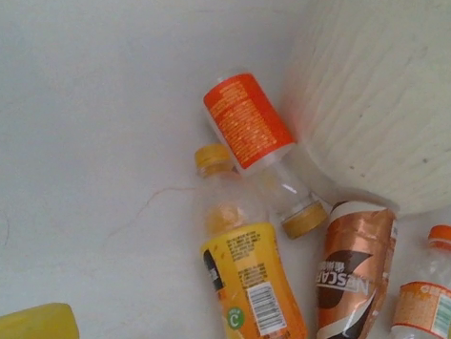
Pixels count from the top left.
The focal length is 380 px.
(1) If the orange-labelled bottle @ (249, 123) and the copper Nescafe bottle @ (352, 283) were packed into a tray keeping their left-to-right order from the photo, which end would the copper Nescafe bottle @ (352, 283) go in, left or right?
Solution: Right
(2) If the photo were rotated a quarter turn counterclockwise, would the copper Nescafe bottle @ (352, 283) end up nearer the top or bottom?
Solution: Top
